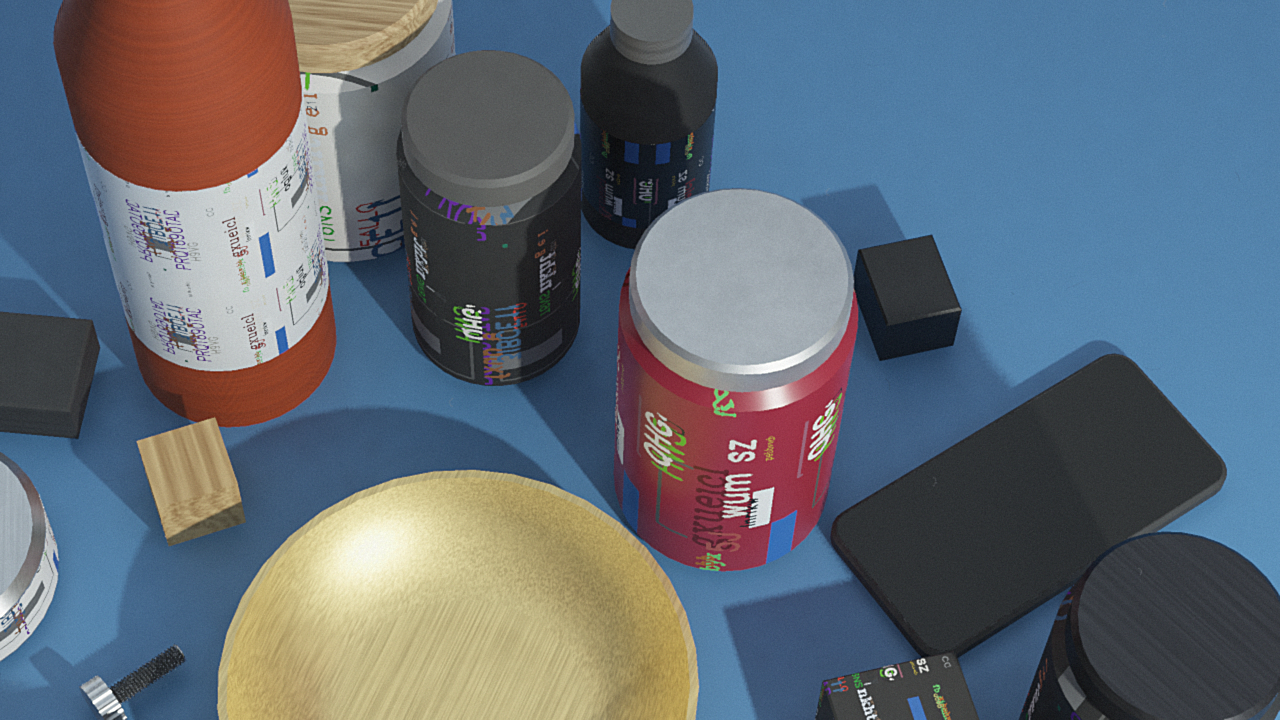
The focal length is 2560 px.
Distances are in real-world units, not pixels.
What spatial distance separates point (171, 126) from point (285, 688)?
0.207 m

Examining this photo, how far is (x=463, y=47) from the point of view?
1.054 meters

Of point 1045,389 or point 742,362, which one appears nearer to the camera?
point 742,362

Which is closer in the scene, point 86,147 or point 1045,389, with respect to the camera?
point 86,147

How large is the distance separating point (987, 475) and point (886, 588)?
0.062m

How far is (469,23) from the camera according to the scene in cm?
106.1

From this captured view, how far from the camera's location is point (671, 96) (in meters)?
0.931

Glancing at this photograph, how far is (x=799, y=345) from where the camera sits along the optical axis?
2.681 ft

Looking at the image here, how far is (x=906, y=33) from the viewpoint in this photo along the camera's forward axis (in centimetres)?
106.4

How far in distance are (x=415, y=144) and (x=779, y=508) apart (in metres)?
0.178

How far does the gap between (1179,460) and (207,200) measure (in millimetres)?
371

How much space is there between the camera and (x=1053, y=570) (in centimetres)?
92.2

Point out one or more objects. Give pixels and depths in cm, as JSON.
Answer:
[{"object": "block", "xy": [906, 297], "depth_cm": 96.2}, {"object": "jar", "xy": [731, 377], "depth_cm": 81.6}]

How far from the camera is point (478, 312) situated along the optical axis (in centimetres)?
91.8

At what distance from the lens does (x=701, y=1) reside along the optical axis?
42.15 inches

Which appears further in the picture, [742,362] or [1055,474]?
[1055,474]

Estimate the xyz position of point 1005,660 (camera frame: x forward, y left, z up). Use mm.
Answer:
(912, -130, -107)

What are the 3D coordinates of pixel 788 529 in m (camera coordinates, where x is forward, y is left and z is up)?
(0.909, -0.053, -0.060)
